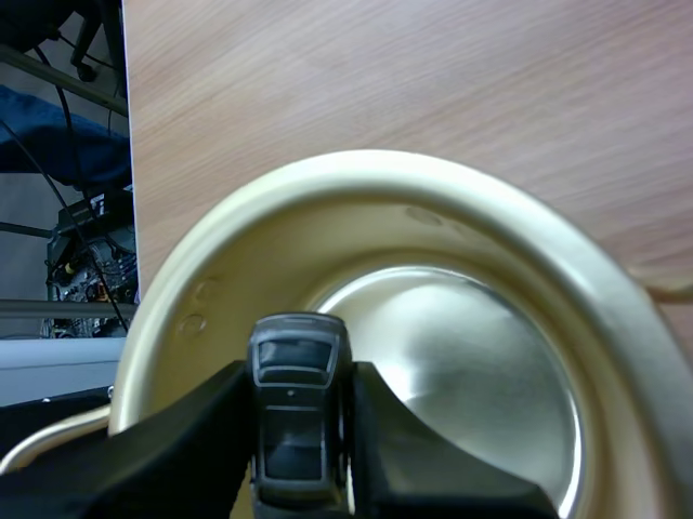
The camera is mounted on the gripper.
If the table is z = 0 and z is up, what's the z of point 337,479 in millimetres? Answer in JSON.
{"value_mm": 68}
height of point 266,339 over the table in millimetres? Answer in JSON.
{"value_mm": 76}
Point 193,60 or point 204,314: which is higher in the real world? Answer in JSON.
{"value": "point 204,314"}
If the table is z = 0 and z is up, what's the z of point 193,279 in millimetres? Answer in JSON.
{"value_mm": 66}
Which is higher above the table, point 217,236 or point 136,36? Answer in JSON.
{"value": "point 217,236"}
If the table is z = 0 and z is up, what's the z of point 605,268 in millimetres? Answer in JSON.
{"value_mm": 65}
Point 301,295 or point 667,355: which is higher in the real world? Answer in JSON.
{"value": "point 667,355"}
